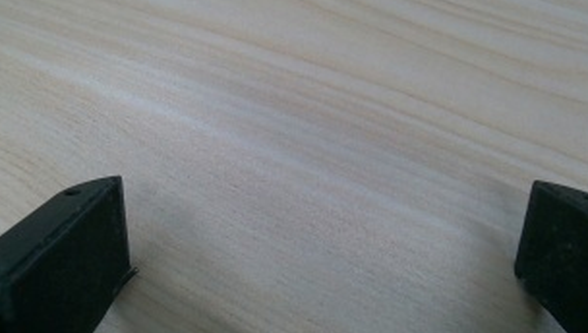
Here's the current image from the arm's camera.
**Question:** Give me the depth of point (575, 59).
**Answer:** 13.1 cm

**Question:** What's the z-distance of point (515, 95) from the camera?
**Answer:** 12.4 cm

**Question:** need distance point (45, 88) to point (575, 59)
**Answer:** 16.0 cm

**Question:** how far away is point (60, 31) from the camera in this shot
**Answer:** 13.0 cm

**Question:** How far is point (484, 49) from me, looking through this camera?
**Answer:** 13.2 cm

**Question:** Guess how far point (45, 88) is from the lens.
**Answer:** 12.0 cm

**Question:** Is point (60, 20) out past 19 cm from the camera?
**Answer:** no

**Question:** Distance of point (250, 155) from the lens?
**Answer:** 11.3 cm

